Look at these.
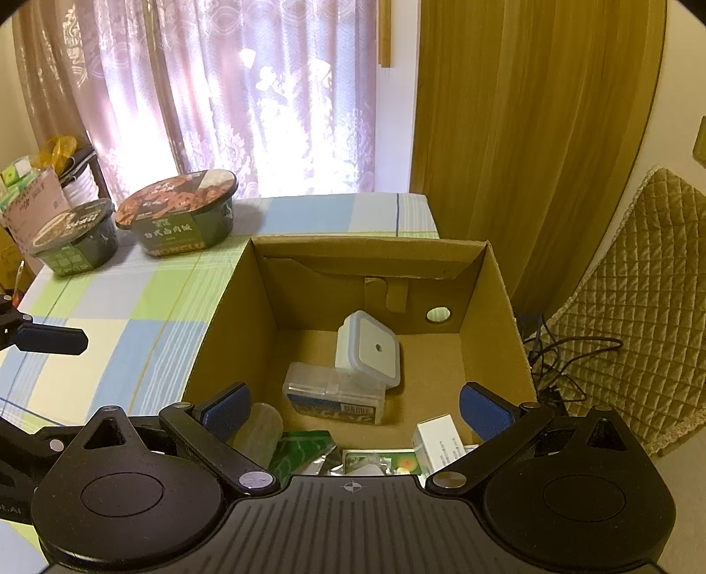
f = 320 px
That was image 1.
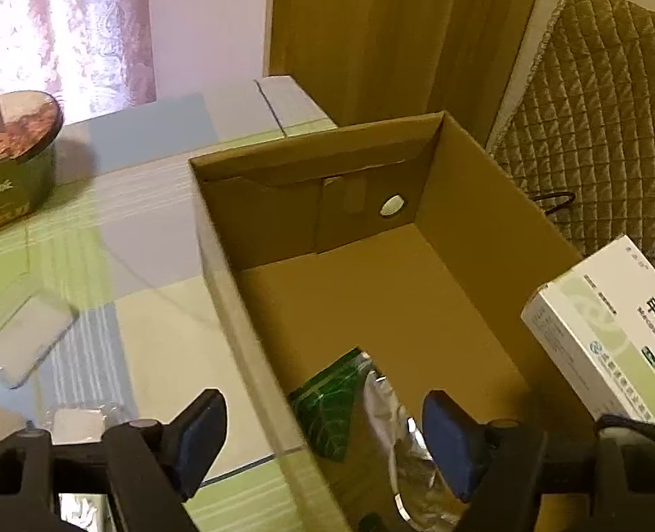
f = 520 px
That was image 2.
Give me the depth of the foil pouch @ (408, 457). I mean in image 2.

276 millimetres

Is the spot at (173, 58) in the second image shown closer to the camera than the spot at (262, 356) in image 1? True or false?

False

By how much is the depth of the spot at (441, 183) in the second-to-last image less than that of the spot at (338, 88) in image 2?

189 millimetres

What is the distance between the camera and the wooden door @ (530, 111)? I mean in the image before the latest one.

423 millimetres

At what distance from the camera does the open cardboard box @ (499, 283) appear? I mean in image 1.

235 millimetres

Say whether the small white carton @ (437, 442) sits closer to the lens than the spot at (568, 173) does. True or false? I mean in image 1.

True

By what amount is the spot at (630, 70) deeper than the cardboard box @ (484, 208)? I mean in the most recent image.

228 millimetres

